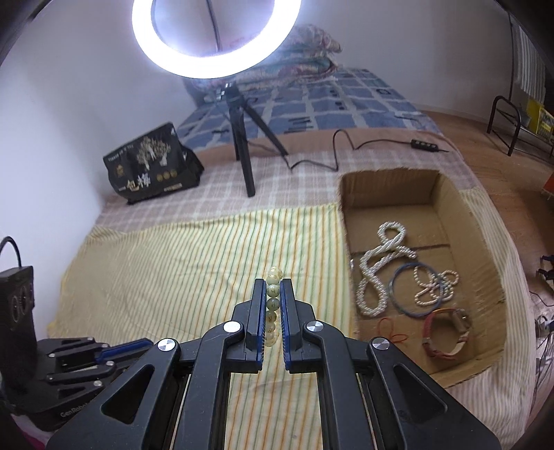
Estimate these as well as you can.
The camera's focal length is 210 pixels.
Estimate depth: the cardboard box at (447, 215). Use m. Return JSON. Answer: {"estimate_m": 0.227}
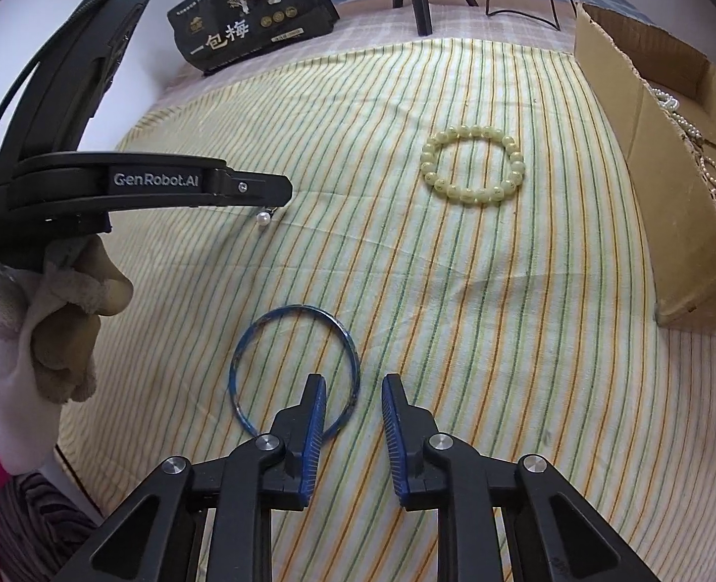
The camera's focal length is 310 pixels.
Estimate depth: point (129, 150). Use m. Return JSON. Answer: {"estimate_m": 0.342}
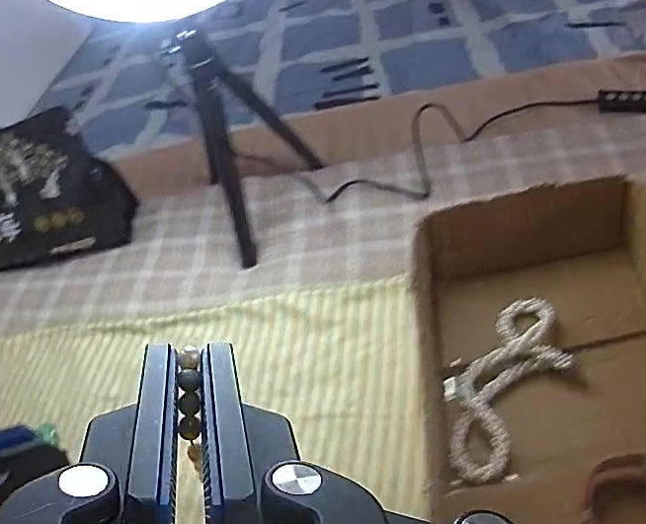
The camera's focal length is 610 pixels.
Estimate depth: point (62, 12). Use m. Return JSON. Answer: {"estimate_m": 1.094}
